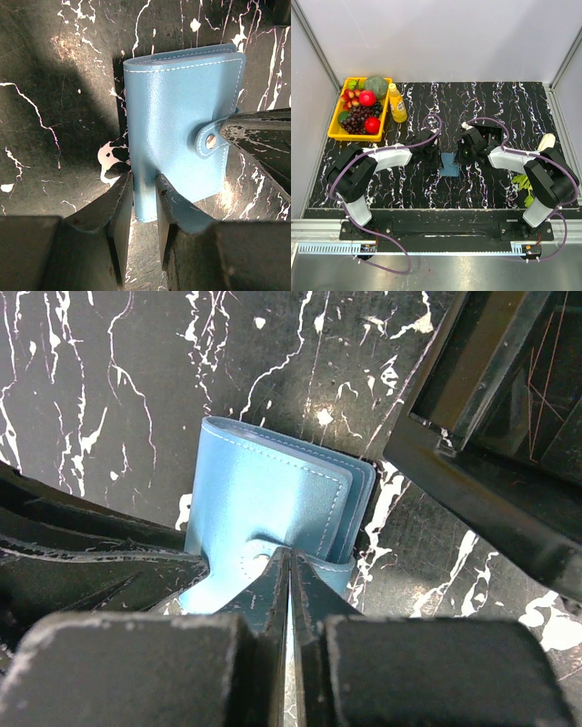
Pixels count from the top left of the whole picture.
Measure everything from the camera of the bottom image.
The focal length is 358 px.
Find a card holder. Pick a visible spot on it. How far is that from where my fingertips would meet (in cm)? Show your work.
Where the fingertips would meet: at (290, 559), depth ≈ 14.9 cm
Card holder: at (255, 500), depth ≈ 15.0 cm
Ahead = object depth - fingertip depth = 15.0 - 14.9 = 0.1 cm
Right of the fingertips ≈ -1.5 cm
Down from the fingertips ≈ -2.5 cm
Distance = √(ahead² + right² + down²) = √(0.1² + (-1.5)² + (-2.5)²) = 2.9 cm
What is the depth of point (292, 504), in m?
0.143
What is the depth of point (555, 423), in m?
0.111
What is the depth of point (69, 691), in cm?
3.0
